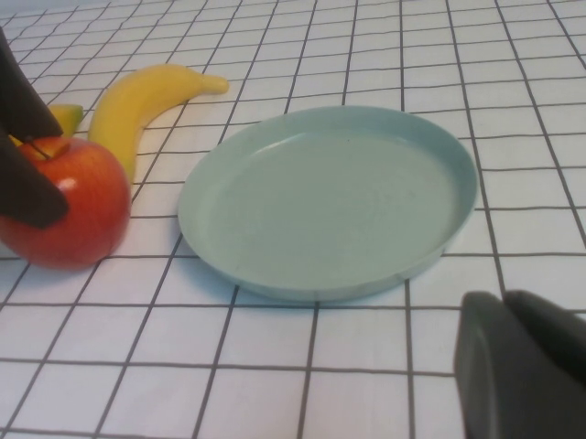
The distance between the lens and the held apple at x=74, y=210 is 31.3 centimeters.
The spot at x=275, y=101 sits 49.3 centimeters from the camera.
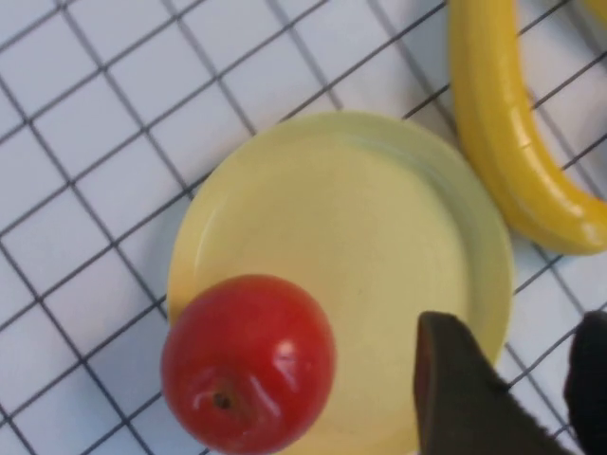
The distance between the lens and the yellow plate at x=379, y=237 is 34.1 centimeters.
The spot at x=77, y=168 sits 34.4 centimeters from the camera.
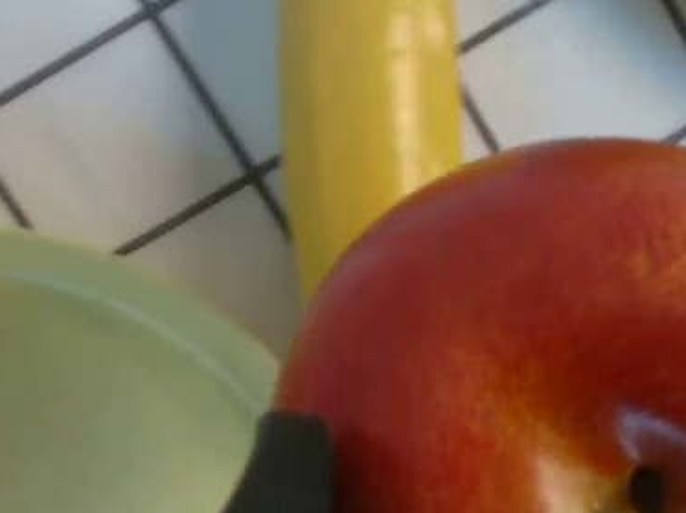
The distance between the lens and the spot at x=383, y=149 is 20.4 centimeters.
The spot at x=127, y=434 sits 25.3 centimeters from the camera.
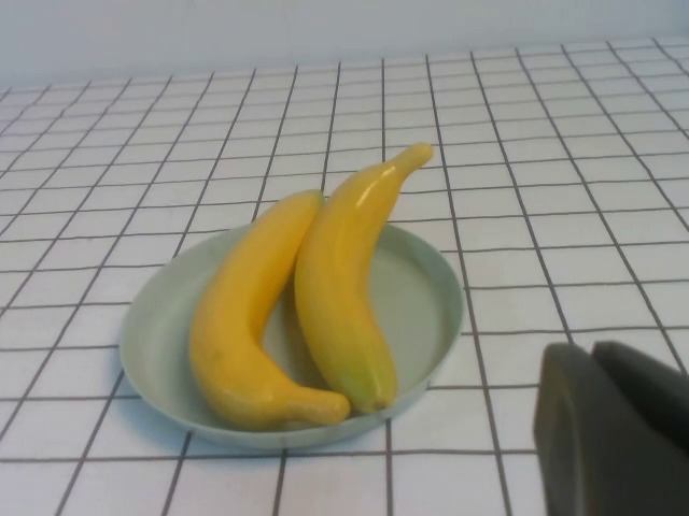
The distance between the lens and the spot at x=86, y=420 is 33.4 centimeters.
The spot at x=270, y=439 sits 29.6 centimeters from the camera.
